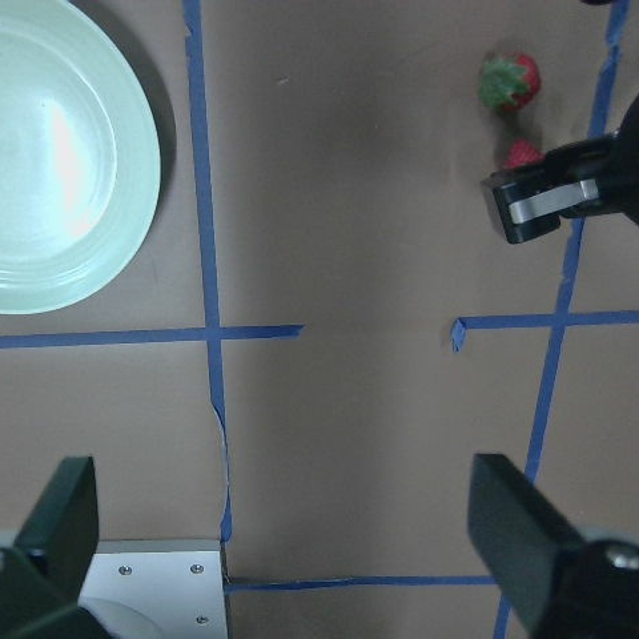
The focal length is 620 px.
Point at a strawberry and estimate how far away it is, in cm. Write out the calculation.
Pixel: (509, 76)
Endpoints: (481, 82), (539, 82)
Span in the image = 539 − 481 = 58 px
True span ≈ 3.0 cm
Depth = focal length × true span / span in the image = 620 × 3.0 / 58 = 32.1 cm
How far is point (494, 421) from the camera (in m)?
0.462
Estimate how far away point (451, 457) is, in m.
0.476
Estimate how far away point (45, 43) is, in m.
0.349
